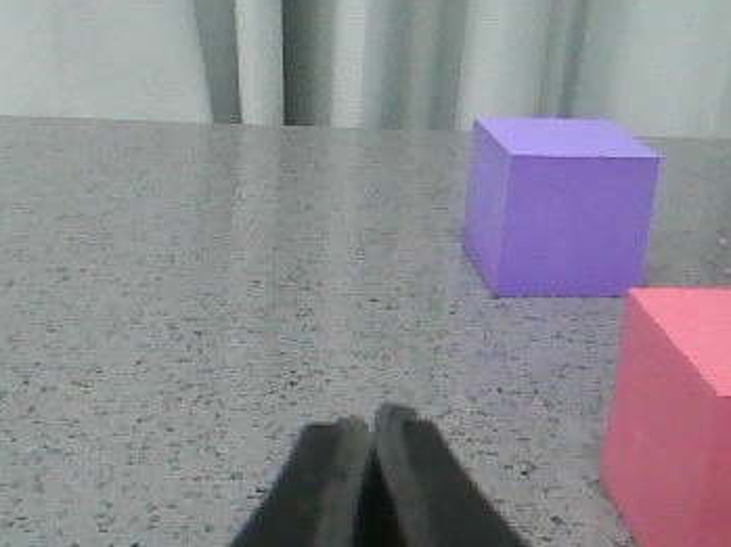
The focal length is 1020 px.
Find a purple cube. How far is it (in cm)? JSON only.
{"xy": [558, 187], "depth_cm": 39.8}
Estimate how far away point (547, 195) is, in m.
0.399
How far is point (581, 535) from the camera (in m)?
0.267
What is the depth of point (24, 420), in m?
0.306
